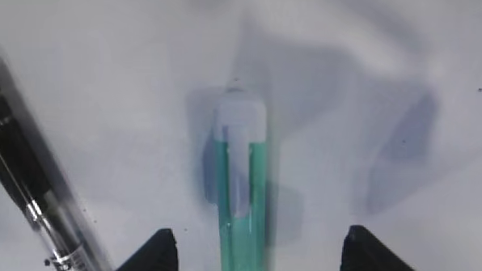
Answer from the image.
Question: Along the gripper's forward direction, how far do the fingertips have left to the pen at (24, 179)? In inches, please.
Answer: 0.6 in

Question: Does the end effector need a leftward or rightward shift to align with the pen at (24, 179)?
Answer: left

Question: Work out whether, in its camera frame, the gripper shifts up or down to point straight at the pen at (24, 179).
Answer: up

